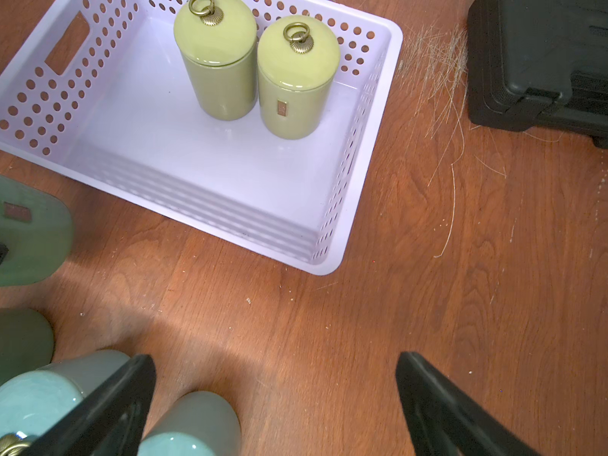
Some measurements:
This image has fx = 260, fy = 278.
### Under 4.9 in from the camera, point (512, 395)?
Nope

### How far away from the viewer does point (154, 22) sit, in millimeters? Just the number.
323

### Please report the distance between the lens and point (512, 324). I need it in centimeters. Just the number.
29.7

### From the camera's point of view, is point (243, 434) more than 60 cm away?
Nope

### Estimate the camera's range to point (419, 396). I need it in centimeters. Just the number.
8.9

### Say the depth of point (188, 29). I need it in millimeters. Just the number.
224

